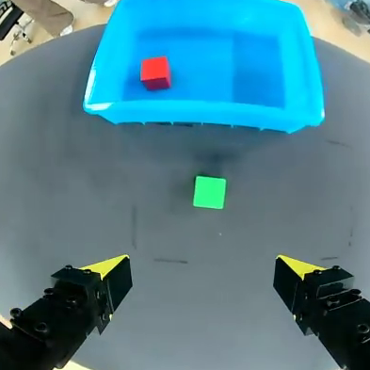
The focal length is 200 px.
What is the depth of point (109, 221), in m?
0.222
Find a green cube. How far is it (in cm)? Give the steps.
Position in the image: (209, 192)
Endpoints: (208, 207), (211, 176)
Span in pixels = sqrt((211 - 208)^2 + (207 - 176)^2) = 31 px
Real span ≈ 3.2 cm
Depth = focal length * real span / span in pixels = 200 * 3.2 / 31 = 20.6 cm
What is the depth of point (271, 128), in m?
0.214
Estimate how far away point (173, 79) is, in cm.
21.5
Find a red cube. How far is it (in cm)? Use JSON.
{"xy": [155, 71], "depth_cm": 18.4}
